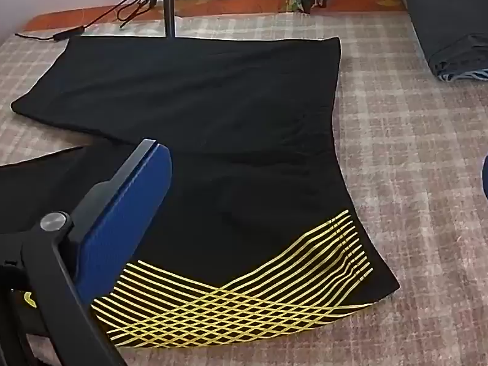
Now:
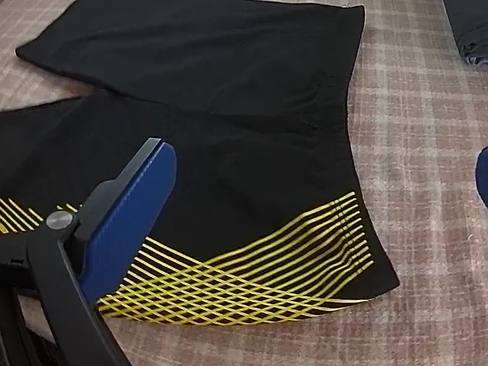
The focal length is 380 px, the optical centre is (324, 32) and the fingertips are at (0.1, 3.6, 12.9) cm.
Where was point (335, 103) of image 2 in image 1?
[321, 132]
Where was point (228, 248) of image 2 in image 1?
[240, 273]
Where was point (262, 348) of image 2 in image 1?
[283, 358]
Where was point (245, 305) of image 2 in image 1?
[262, 321]
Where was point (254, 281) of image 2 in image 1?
[267, 298]
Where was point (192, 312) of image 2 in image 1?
[214, 333]
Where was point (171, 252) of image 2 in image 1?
[187, 282]
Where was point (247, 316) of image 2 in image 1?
[265, 331]
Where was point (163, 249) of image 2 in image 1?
[180, 279]
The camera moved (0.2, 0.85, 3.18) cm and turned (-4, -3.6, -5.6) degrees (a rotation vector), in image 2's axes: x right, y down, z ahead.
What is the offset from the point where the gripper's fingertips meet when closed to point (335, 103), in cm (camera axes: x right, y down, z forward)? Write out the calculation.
Same point in image 1: (321, 132)
Lens distortion: small
Without the rotation = (321, 132) rotated by (4, 3.6, 5.6) degrees = (336, 105)
Parallax in y = 105 - 103 = 2 px, too small to triangulate
Depth ~ 37.4 cm
Right of the camera = (x - centre x) * depth / focal length = (335 - 324) * 37.4 / 380 = 1.1 cm
Down from the camera = (y - centre y) * depth / focal length = (103 - 32) * 37.4 / 380 = 7.0 cm
From the fingertips = (right, down, depth) - fingertips = (1.1, 7.0, 37.4) - (0.1, 3.6, 12.9) = (1.0, 3.4, 24.5) cm
If I closed now, would that point be between the fingertips? no
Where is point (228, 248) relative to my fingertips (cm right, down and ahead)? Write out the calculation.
Same point in image 1: (240, 273)
Lens distortion: too large to triangulate
Depth ~ 25.7 cm
Right of the camera ~ -7.5 cm
Down from the camera ~ 17.0 cm
From the fingertips = (right, down, depth) - fingertips = (-7.5, 17.0, 25.7) - (0.1, 3.6, 12.9) = (-7.6, 13.4, 12.8) cm
If I closed now, would that point be between the fingertips? no
